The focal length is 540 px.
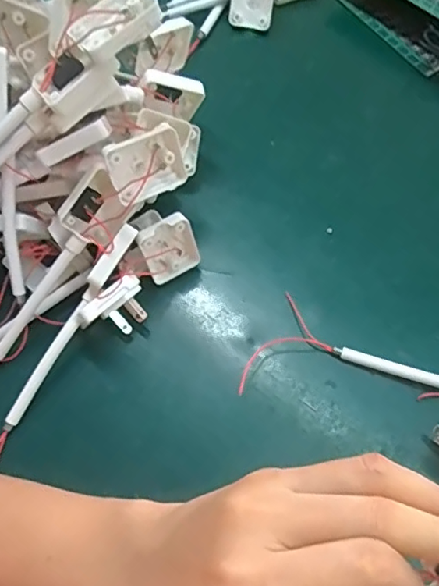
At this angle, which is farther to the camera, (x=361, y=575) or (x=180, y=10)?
(x=180, y=10)

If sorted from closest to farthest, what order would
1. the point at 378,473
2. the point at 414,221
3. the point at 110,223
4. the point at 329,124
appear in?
the point at 378,473
the point at 110,223
the point at 414,221
the point at 329,124

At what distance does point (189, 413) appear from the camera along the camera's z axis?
0.37 m

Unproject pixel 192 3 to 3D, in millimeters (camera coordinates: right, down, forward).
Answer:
(-23, -262, 514)

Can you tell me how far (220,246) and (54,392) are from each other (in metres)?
0.16

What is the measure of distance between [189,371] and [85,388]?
7.2 centimetres

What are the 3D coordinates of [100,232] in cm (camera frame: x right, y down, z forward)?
(-7.8, -4.0, 36.9)

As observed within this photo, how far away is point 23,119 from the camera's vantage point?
0.33 m

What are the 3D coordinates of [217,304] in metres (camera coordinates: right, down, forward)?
(-0.001, 0.009, 0.400)

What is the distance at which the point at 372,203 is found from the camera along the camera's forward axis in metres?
0.43

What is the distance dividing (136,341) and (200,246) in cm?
8.8

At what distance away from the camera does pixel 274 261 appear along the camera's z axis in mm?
417

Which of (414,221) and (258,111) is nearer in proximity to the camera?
(414,221)

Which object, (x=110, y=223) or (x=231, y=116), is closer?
(x=110, y=223)

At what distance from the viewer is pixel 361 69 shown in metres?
0.50

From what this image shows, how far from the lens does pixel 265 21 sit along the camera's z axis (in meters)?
0.51

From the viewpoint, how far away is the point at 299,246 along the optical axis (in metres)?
0.42

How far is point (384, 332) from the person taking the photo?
0.39m

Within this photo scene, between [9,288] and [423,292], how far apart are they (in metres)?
0.30

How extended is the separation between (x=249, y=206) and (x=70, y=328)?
0.17 meters

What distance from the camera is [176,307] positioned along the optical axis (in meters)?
0.40

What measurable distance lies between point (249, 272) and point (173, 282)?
5.8 centimetres

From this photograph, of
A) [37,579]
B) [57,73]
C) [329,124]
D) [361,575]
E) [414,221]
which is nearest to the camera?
[361,575]
